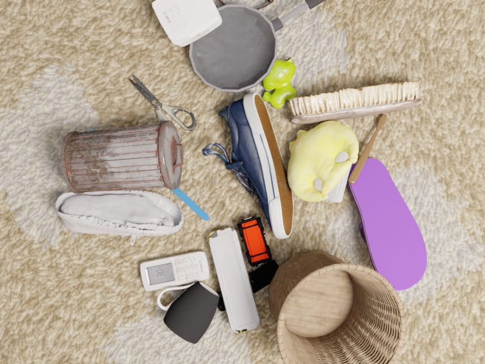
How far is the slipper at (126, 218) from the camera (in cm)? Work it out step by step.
Edges: (59, 217), (183, 217)
True span across the line of sight ≈ 24.6 cm
Span in pixels = 183 − 59 = 124 px
Focal length ≈ 500 px
Distance = focal length × true span ÷ span in pixels = 500 × 24.6 ÷ 124 = 99.2 cm
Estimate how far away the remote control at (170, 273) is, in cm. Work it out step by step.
Edges: (141, 277), (208, 264)
True span across the line of sight ≈ 14.1 cm
Span in pixels = √((208 − 141)² + (277 − 264)²) = 68 px
Distance = focal length × true span ÷ span in pixels = 500 × 14.1 ÷ 68 = 103.7 cm
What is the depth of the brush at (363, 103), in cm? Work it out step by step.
Edges: (290, 110), (419, 94)
True span across the line of sight ≈ 26.1 cm
Span in pixels = √((419 − 290)² + (110 − 94)²) = 130 px
Distance = focal length × true span ÷ span in pixels = 500 × 26.1 ÷ 130 = 100.4 cm
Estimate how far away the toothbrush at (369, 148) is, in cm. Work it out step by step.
Edges: (384, 114), (350, 183)
True span across the line of sight ≈ 15.7 cm
Span in pixels = √((384 − 350)² + (183 − 114)²) = 77 px
Distance = focal length × true span ÷ span in pixels = 500 × 15.7 ÷ 77 = 101.9 cm
